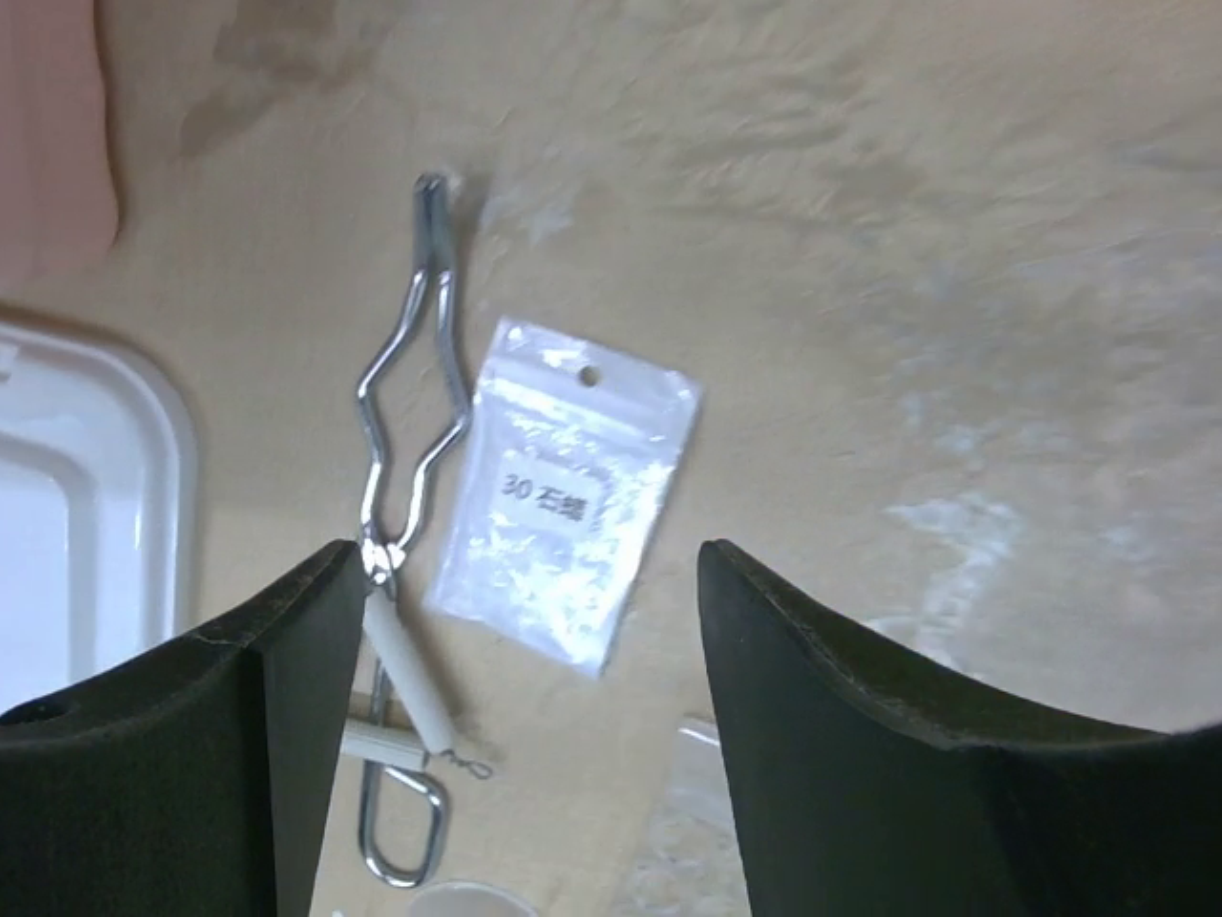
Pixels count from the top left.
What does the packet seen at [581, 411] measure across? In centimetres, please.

~5.7 cm

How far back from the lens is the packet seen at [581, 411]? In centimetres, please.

~22.8 cm

